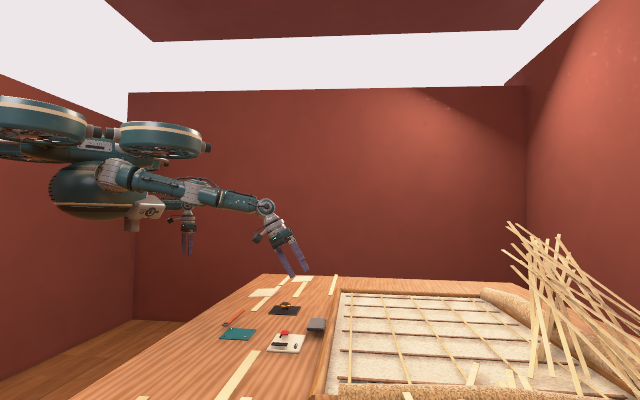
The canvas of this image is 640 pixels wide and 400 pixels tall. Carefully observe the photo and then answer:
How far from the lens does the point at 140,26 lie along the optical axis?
150.37 inches

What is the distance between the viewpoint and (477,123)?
3.279 meters

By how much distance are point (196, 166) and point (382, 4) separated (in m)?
2.473

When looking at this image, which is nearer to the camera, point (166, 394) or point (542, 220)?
point (166, 394)

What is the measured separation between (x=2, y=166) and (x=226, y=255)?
6.078 ft

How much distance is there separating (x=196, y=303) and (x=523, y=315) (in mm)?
3072

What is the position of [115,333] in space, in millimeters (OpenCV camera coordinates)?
(-1883, 1229, 3131)

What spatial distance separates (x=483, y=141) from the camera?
326.6cm

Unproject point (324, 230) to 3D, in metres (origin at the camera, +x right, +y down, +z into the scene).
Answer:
(0.045, 0.303, 3.382)

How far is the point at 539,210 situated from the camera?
2.980 m

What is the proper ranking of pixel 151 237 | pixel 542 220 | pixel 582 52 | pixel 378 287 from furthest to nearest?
pixel 151 237 > pixel 542 220 > pixel 582 52 > pixel 378 287

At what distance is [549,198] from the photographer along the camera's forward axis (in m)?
2.830

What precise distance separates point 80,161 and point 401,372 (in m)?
1.180

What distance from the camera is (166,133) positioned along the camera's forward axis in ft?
3.233

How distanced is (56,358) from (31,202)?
1199 mm

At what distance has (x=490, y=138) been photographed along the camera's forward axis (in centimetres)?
326.1

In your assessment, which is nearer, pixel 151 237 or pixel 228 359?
pixel 228 359

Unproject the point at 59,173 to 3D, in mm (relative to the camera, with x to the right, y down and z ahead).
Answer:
(-828, -84, 1082)

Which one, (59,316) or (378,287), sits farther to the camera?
(59,316)

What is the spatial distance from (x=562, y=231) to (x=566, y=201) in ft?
0.780

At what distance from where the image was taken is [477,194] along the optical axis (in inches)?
127.98

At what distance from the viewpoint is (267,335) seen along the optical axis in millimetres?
1153

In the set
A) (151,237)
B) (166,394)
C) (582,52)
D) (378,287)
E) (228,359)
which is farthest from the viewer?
(151,237)
